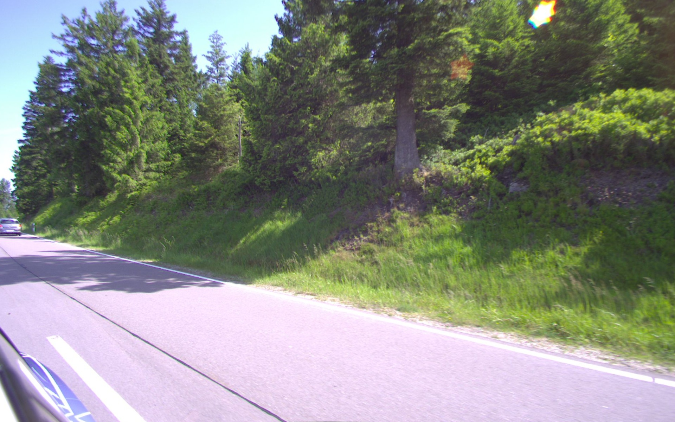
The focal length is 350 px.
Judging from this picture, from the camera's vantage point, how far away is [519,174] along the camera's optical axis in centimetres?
933

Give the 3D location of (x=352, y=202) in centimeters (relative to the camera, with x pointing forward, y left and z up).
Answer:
(1157, -66, 24)

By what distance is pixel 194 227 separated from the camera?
1653 cm

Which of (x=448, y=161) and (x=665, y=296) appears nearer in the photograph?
(x=665, y=296)

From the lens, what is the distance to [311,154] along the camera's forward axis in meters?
14.8

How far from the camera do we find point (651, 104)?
301 inches

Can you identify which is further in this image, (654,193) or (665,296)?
(654,193)

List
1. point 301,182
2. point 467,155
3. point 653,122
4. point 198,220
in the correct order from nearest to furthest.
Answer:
point 653,122, point 467,155, point 301,182, point 198,220

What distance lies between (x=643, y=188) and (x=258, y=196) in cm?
1288

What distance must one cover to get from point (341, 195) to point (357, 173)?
96 cm

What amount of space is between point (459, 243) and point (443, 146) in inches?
217

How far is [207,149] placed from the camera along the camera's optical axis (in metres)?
22.1

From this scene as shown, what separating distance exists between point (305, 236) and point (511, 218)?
19.8 ft

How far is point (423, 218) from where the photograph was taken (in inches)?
383

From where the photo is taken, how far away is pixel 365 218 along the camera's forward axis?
35.2 ft

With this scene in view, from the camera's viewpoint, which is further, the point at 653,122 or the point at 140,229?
the point at 140,229

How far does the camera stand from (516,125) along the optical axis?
459 inches

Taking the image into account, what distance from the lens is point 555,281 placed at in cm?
641

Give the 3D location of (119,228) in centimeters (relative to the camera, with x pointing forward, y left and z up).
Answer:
(2245, 1360, -116)

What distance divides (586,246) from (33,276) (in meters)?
13.0

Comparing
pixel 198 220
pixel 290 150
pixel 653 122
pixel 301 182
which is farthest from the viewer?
pixel 198 220

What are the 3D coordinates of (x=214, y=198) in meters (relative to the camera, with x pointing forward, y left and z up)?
(18.04, 6.04, 0.59)

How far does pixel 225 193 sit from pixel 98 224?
59.4 feet
